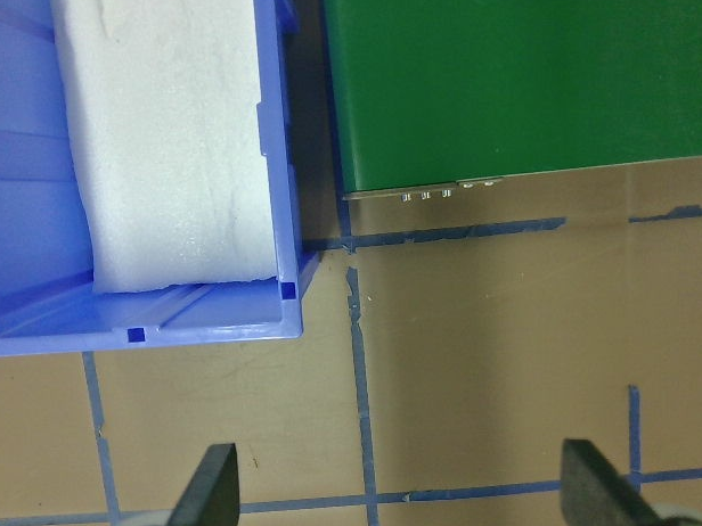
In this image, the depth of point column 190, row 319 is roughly 339 mm.
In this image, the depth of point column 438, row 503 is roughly 483 mm.
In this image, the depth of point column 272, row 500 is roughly 487 mm.
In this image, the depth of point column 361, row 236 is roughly 447 mm.
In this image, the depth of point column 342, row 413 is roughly 472 mm.
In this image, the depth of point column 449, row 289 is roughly 453 mm.
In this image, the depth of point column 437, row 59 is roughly 356 mm.
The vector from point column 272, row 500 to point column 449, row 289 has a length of 253 mm.
